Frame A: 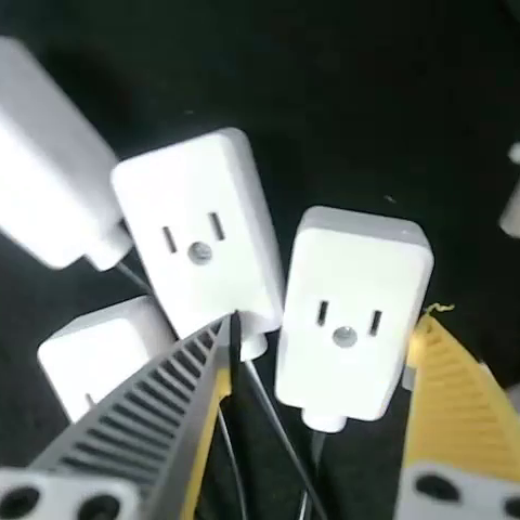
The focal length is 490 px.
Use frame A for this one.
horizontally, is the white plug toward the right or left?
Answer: right
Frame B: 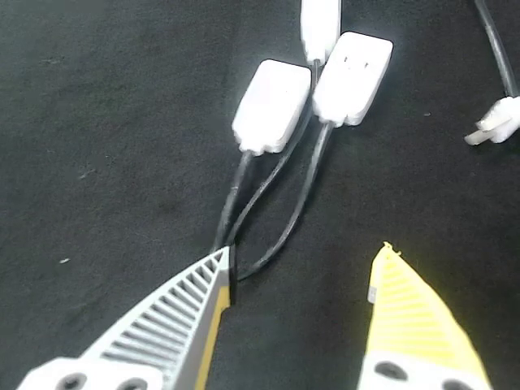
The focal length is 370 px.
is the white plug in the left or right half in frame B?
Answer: right
